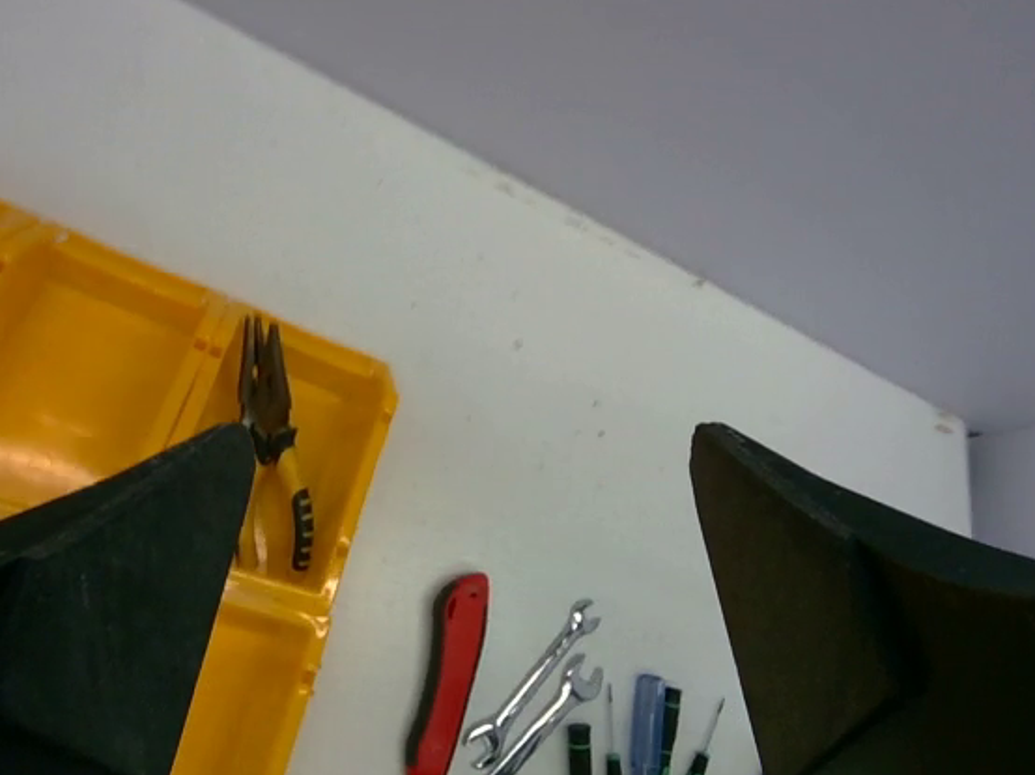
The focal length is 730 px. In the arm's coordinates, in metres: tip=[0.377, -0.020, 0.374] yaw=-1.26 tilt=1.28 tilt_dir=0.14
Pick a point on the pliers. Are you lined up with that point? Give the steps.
Pliers: pixel (266, 404)
Where the gripper would land if lowered vertically: (208, 565)
Gap right in the picture ≈ 0.016 m
Gap up in the picture ≈ 0.095 m
Picture right, in the arm's axes = (cos(yaw), sin(yaw)) = (cos(-1.26), sin(-1.26)) = (0.306, -0.952)
Picture up, in the arm's axes = (-sin(yaw), cos(yaw)) = (0.952, 0.306)
Move = gap right × picture right + gap up × picture up = 0.016 × (0.306, -0.952) + 0.095 × (0.952, 0.306) = (0.095, 0.014) m
Target = tip + move = (0.377, -0.020) + (0.095, 0.014) = (0.472, -0.006) m
Length of the move = √(0.095² + 0.014²) = 0.096 m
Lined up (within 0.02 m)? 0.096 ≥ 0.02, so no
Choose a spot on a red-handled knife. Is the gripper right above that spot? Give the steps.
Red-handled knife: pixel (462, 604)
Where the gripper would land if lowered vertically: (208, 565)
Gap right in the picture ≈ 0.170 m
Gap up in the picture ≈ -0.023 m
Picture right, in the arm's axes = (cos(yaw), sin(yaw)) = (cos(-1.26), sin(-1.26)) = (0.306, -0.952)
Picture up, in the arm's axes = (-sin(yaw), cos(yaw)) = (0.952, 0.306)
Move = gap right × picture right + gap up × picture up = 0.170 × (0.306, -0.952) + (-0.023) × (0.952, 0.306) = (0.030, -0.169) m
Target = tip + move = (0.377, -0.020) + (0.030, -0.169) = (0.407, -0.189) m
Length of the move = √(0.030² + (-0.169)²) = 0.172 m
Lined up (within 0.02 m)? 0.172 ≥ 0.02, so no
